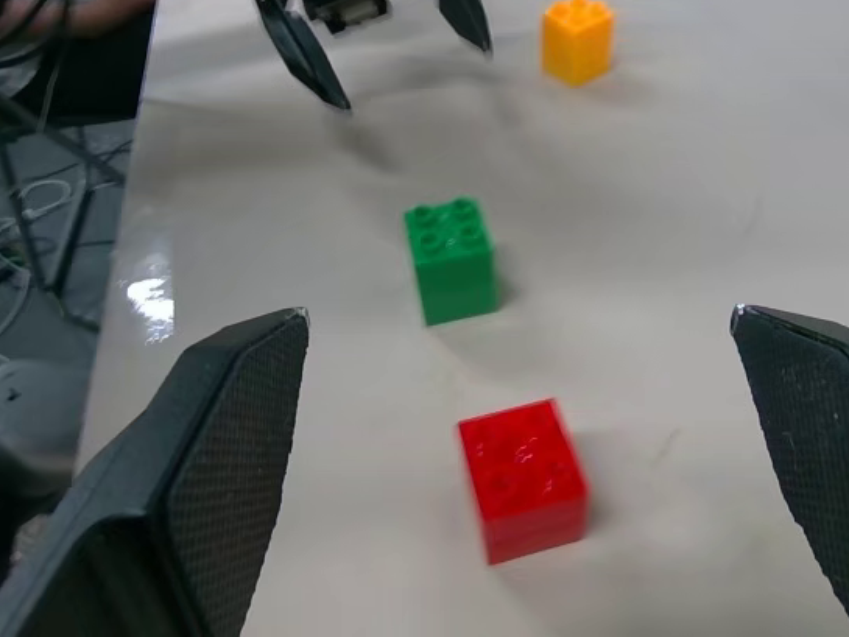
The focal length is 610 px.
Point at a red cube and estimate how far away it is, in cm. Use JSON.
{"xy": [530, 489], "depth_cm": 16.7}
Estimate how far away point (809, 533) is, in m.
0.080
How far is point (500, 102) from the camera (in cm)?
37.3
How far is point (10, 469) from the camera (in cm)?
34.8
